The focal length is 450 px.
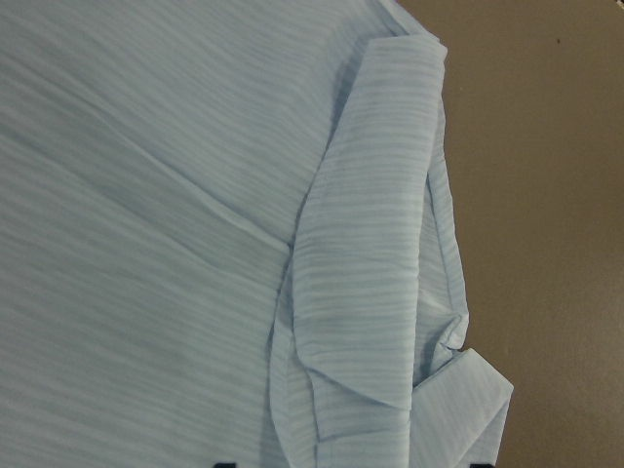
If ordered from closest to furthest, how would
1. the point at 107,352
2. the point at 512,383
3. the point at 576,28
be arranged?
the point at 107,352, the point at 512,383, the point at 576,28

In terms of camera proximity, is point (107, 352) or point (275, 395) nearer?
point (107, 352)

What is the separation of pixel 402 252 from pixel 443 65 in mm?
109

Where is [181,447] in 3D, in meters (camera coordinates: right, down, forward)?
(-0.054, 0.089, 0.186)

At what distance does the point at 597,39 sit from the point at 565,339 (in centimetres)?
23.8

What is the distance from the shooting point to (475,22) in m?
0.301

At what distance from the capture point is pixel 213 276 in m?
0.203

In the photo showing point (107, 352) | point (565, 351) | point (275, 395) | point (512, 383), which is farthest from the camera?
point (565, 351)

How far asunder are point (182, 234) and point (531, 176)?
0.764 ft

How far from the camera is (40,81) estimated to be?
187 mm

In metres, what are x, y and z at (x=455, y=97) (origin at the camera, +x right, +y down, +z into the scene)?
(0.090, -0.086, 0.286)

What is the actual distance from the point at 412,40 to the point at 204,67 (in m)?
0.111

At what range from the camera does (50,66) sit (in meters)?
0.189

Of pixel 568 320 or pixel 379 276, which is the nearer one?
pixel 379 276

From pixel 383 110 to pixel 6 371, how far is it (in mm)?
202

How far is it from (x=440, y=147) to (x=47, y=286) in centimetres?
21.8

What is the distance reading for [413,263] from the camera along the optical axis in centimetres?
22.8

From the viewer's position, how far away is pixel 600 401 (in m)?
0.301

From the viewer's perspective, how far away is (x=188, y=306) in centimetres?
19.6

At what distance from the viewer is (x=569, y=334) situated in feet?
0.978

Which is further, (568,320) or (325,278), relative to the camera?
(568,320)

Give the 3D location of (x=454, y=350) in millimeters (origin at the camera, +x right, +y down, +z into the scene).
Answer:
(80, 66, 254)

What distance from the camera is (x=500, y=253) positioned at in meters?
0.283
